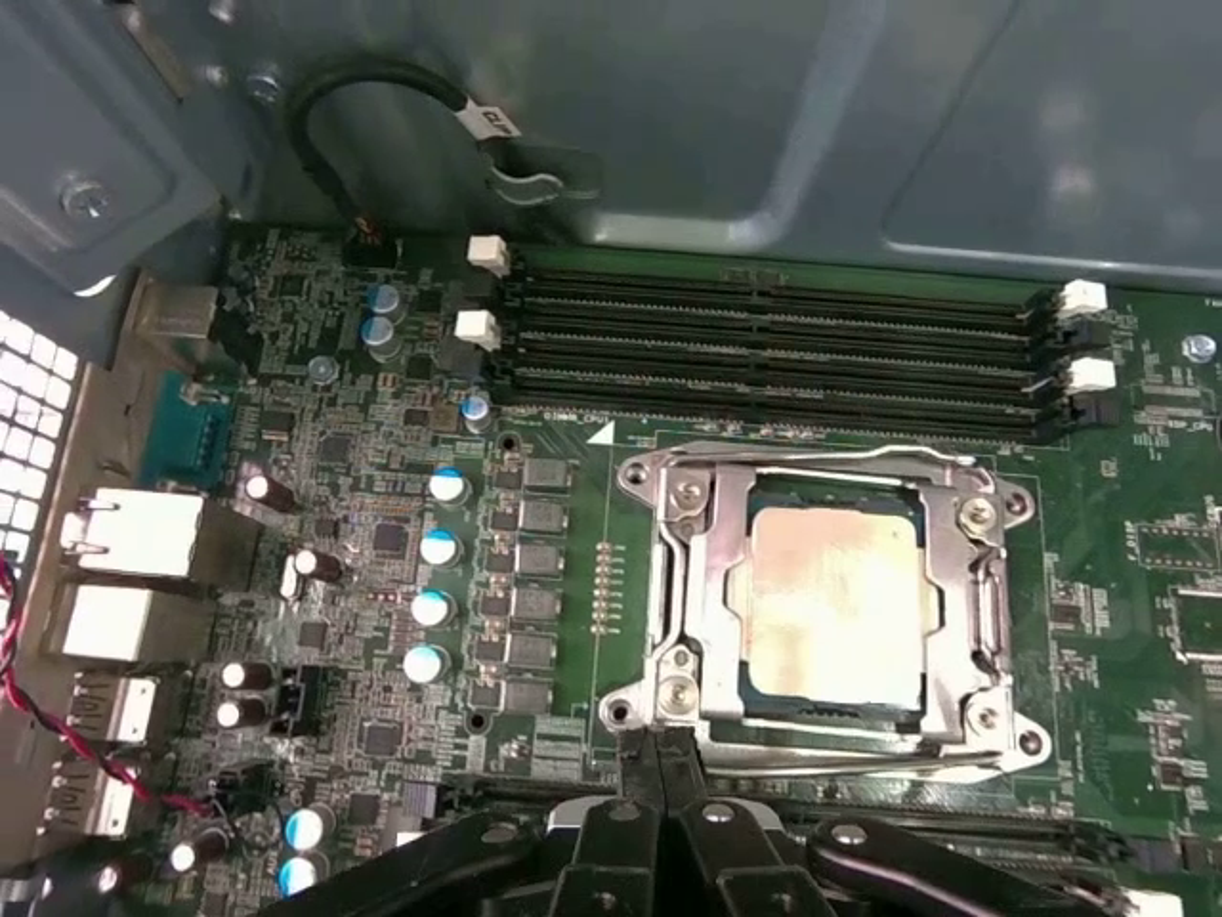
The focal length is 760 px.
### A vertical line starts at the photo's centre and slides sideways. To cross the cpu before reaching a side edge, which way should it slide, left or right?
right

### Does the right side of the frame lie nearer to the cpu than the left side does?
yes

### In standard image coordinates, is the x value of the green motherboard near x=287, y=497 less than half the image width?
yes

